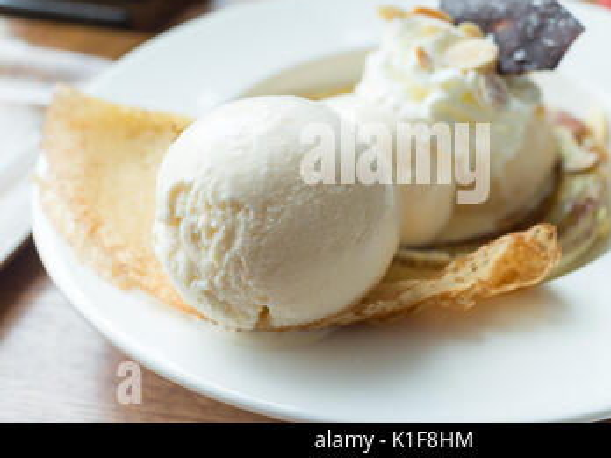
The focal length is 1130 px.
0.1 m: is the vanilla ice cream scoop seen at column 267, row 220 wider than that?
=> no
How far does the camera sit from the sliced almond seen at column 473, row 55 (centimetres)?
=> 33.9 cm
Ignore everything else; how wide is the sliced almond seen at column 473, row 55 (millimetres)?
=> 10 mm
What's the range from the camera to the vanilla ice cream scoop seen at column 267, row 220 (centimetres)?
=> 26.8 cm
